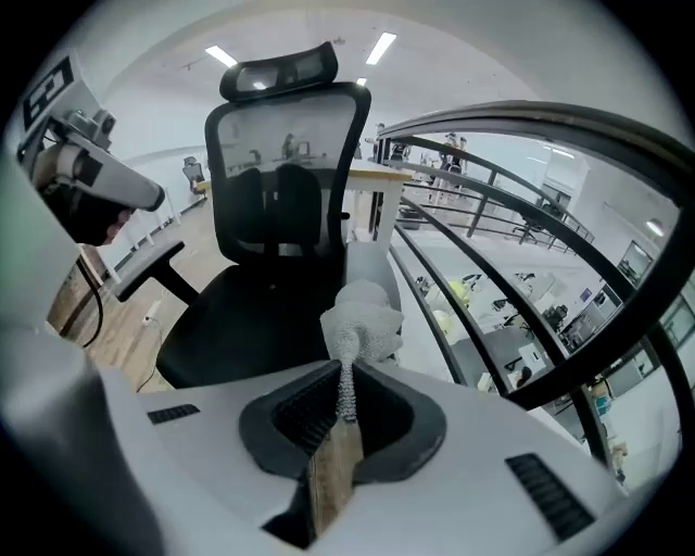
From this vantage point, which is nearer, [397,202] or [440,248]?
[397,202]

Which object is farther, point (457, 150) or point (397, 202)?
point (457, 150)

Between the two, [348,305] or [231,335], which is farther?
[231,335]

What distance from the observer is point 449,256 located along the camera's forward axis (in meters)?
1.553

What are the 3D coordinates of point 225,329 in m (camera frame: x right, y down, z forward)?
(-0.321, 0.128, 0.355)

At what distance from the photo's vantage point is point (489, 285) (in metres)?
2.356

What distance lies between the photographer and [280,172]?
0.386 meters

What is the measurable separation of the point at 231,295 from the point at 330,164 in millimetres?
479

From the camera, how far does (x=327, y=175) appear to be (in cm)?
38.8

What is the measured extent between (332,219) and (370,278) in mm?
267

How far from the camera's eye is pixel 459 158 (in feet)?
3.704

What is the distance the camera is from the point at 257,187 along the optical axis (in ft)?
1.329

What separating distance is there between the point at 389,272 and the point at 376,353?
168 millimetres

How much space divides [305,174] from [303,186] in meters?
0.033

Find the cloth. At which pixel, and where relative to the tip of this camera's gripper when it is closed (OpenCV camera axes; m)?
(363, 319), offset (0.018, -0.022, 0.019)

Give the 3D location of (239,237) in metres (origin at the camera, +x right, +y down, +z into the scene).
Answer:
(-0.368, -0.144, 0.479)

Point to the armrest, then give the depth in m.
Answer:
(370, 266), 0.269 m

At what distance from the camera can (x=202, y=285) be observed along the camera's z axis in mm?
1075

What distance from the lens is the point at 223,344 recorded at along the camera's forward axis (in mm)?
324
